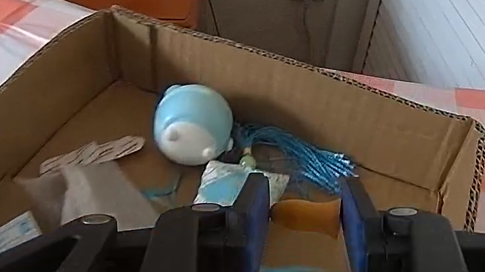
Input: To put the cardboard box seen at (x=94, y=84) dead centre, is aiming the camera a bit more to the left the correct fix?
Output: Yes.
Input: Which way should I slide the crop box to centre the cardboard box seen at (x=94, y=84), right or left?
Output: Left.
